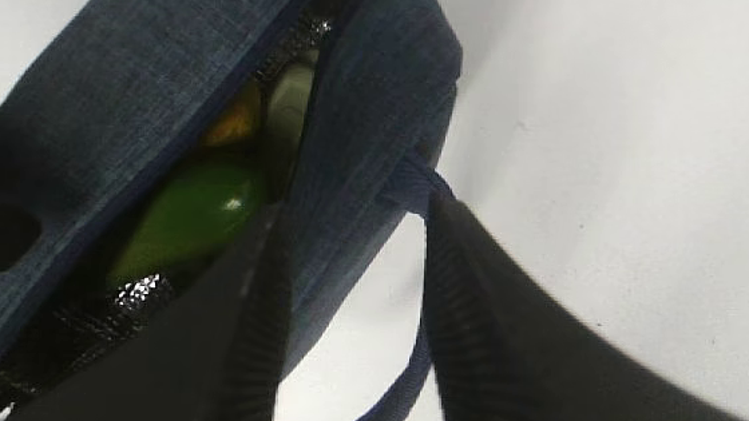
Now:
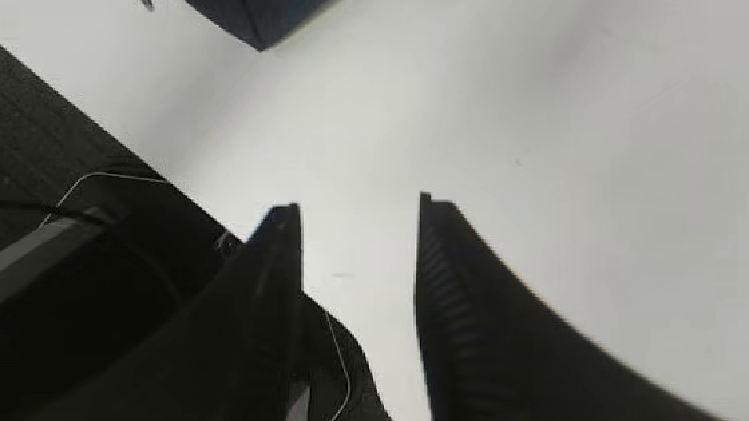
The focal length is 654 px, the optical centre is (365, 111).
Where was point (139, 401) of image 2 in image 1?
on the gripper
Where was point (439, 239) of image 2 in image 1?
on the gripper
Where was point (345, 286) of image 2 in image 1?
out of view
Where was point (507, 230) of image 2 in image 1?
out of view
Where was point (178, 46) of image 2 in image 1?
hidden
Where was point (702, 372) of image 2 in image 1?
out of view
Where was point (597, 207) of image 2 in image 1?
out of view
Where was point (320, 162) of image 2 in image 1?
out of view
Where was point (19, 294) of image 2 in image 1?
out of view
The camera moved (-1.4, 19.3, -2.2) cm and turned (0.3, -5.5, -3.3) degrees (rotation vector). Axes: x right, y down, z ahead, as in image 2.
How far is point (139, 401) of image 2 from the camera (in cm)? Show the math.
Match in image 1: it moves with the camera, so can't triangulate
Estimated depth ≈ 6.4 cm
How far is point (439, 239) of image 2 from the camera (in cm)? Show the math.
Match in image 1: it moves with the camera, so can't triangulate
Estimated depth ≈ 10.1 cm
